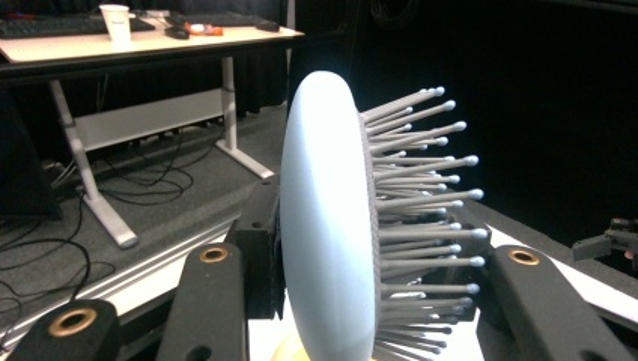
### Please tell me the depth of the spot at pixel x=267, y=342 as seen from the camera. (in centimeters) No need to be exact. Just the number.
36

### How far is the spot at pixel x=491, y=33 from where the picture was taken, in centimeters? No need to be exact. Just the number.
110

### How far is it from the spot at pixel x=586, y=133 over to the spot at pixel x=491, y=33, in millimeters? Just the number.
436

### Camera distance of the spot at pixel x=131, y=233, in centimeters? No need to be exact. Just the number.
130

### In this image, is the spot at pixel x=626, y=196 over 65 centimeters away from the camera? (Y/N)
Y

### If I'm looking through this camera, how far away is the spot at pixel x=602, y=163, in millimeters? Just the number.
997

